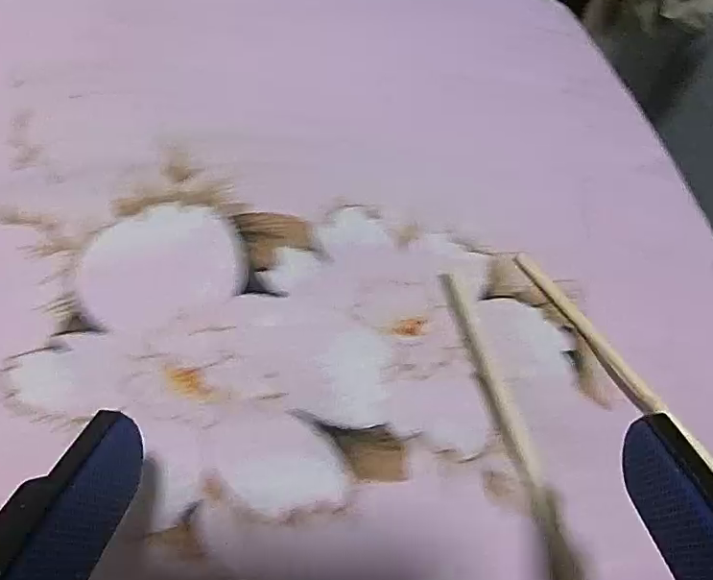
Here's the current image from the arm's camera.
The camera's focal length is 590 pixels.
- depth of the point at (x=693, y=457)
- 8.7 cm
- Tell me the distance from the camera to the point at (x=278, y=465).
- 14.8 cm
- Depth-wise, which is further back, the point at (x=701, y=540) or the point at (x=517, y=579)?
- the point at (x=517, y=579)
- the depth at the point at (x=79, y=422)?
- 14.0 cm
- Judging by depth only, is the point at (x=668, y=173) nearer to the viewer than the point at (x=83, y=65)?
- no
